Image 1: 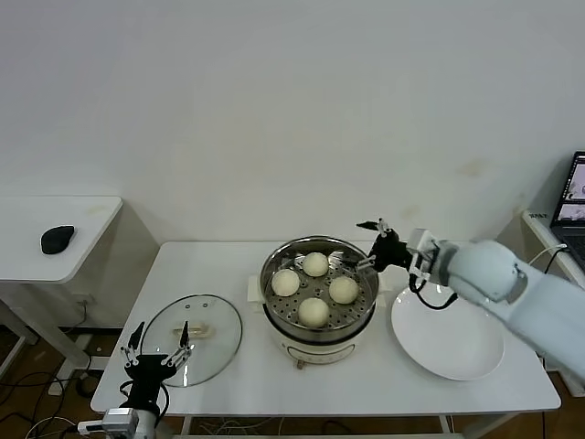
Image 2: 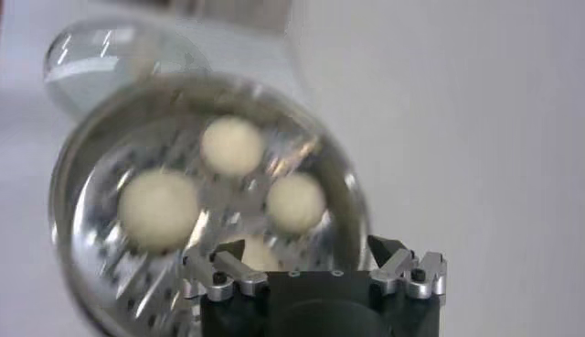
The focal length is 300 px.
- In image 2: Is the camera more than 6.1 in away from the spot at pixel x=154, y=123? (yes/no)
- Yes
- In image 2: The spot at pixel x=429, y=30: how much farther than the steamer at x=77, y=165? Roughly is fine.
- The spot at pixel x=429, y=30 sits 10 in further back.
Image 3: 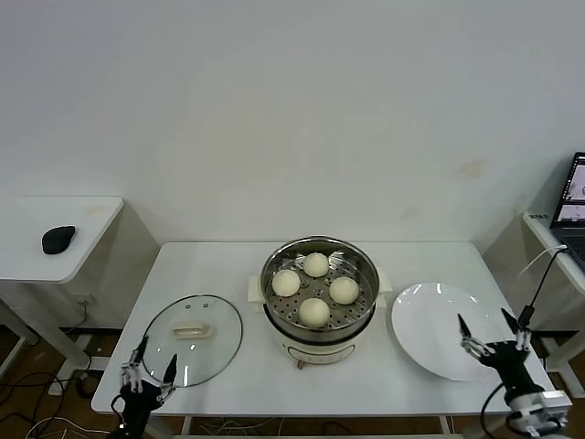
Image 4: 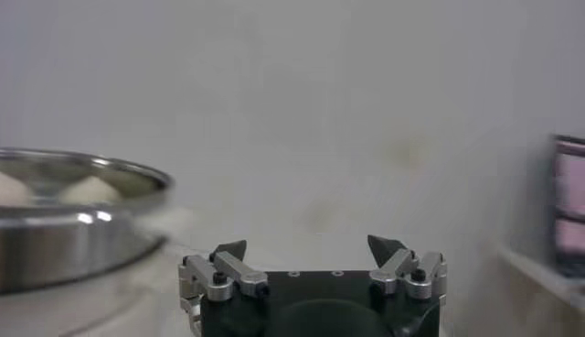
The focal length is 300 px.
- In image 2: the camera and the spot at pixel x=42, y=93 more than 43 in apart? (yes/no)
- No
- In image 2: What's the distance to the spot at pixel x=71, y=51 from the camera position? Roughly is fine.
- The spot at pixel x=71, y=51 sits about 21 in away.
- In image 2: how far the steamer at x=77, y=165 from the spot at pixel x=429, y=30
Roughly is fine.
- They're about 21 in apart.
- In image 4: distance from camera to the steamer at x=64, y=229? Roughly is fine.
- Somewhere near 10 in.
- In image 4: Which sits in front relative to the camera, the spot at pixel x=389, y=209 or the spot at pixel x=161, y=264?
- The spot at pixel x=161, y=264, it seems.
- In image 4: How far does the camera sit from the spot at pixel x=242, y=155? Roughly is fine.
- About 27 in.
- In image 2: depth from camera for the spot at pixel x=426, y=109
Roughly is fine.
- About 20 in from the camera.
